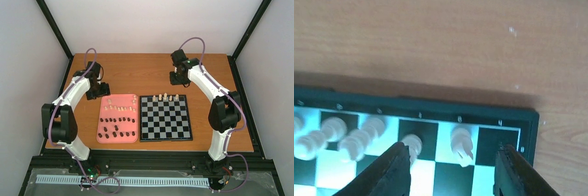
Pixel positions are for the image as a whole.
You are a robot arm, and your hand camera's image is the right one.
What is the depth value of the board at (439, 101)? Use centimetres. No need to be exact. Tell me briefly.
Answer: The camera is 21 centimetres from the board at (439, 101).
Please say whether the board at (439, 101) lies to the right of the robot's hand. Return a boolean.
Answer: False
